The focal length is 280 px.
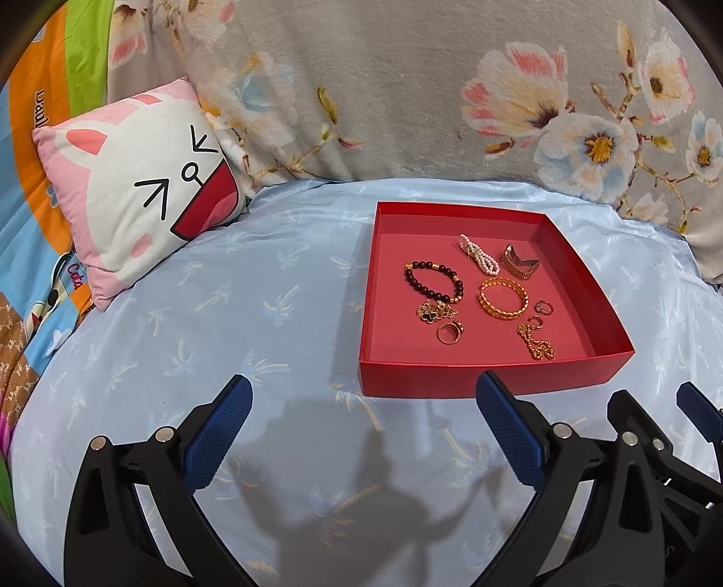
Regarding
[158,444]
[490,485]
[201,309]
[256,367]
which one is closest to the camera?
[158,444]

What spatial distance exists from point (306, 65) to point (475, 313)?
43.6cm

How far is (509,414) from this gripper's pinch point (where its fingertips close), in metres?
0.073

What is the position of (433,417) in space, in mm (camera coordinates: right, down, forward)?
(53, 92, 187)

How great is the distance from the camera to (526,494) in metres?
0.129

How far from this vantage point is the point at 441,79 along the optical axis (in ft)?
1.027

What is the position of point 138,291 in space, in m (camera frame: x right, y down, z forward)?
(-0.328, -0.003, 0.313)

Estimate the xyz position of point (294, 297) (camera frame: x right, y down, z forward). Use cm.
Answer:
(-7.1, 0.4, 29.2)

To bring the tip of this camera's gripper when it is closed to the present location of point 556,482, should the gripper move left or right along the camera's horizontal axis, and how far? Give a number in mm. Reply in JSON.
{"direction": "right", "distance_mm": 48}

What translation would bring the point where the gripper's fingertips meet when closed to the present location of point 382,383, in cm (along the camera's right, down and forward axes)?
(1.5, 2.8, 5.6)

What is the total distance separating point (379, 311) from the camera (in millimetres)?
269

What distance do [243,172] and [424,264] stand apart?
1.388ft

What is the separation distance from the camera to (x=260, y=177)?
1.658 ft

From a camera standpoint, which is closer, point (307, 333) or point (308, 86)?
point (307, 333)

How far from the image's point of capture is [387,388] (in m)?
0.190

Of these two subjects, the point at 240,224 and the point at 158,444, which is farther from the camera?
the point at 240,224

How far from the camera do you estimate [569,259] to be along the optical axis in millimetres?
265

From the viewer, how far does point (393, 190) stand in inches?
17.37

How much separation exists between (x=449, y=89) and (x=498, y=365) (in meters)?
0.393

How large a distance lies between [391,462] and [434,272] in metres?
0.211

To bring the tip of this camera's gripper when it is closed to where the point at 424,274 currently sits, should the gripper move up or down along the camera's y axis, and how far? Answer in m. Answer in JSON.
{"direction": "up", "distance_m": 0.056}

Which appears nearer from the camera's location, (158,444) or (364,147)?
(158,444)

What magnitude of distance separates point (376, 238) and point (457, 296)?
0.105 meters

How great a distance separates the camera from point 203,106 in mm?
424

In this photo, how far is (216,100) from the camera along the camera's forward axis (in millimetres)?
402

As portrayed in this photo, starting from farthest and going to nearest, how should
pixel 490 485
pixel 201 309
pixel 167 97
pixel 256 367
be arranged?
1. pixel 167 97
2. pixel 201 309
3. pixel 256 367
4. pixel 490 485

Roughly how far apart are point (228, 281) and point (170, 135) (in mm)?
292
